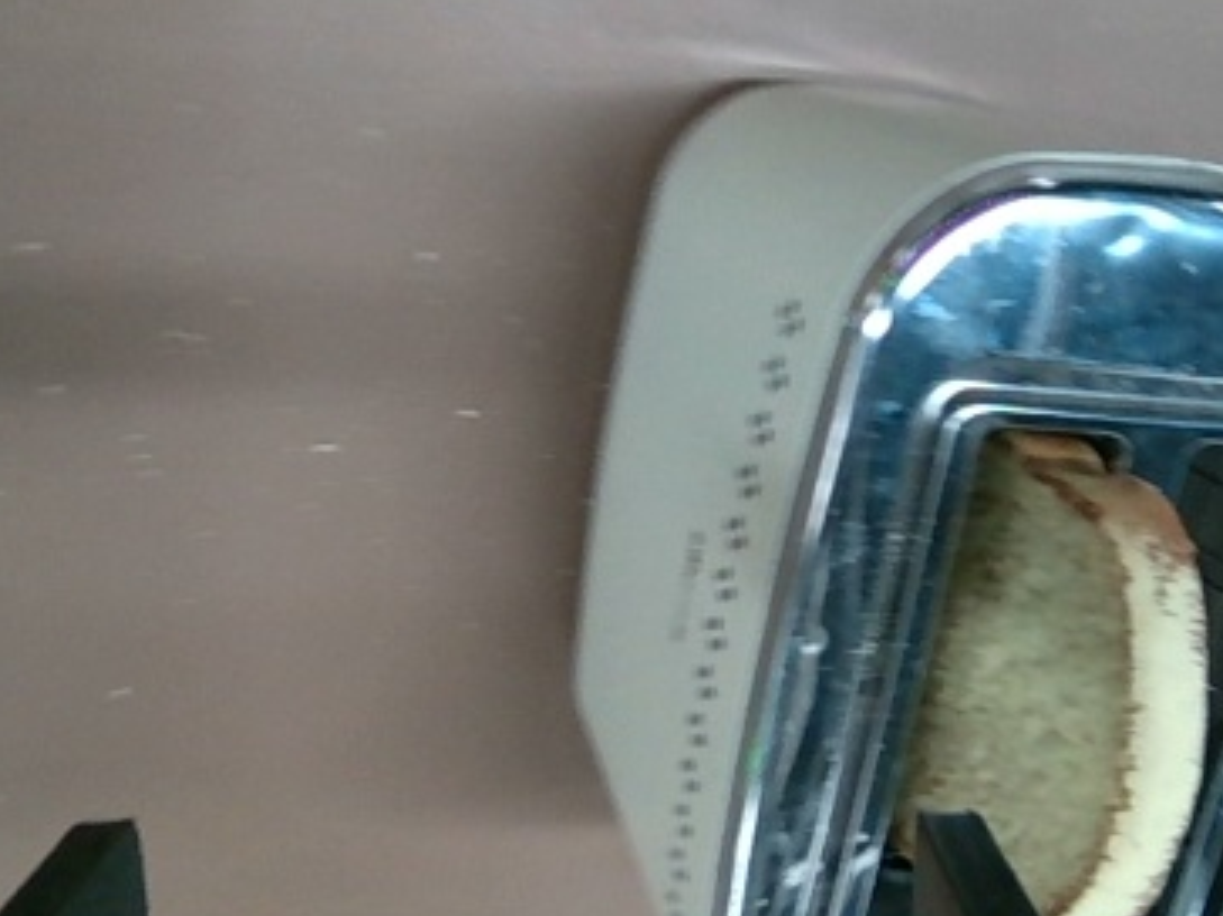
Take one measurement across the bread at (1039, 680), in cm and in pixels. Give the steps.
Physical size ~ 6.3 cm
Endpoints: (933, 657), (1209, 718)
Size in the image = sqrt((1209 - 933)**2 + (718 - 657)**2) = 283 px
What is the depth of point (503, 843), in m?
0.487
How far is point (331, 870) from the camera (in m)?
0.474
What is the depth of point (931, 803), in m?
0.300
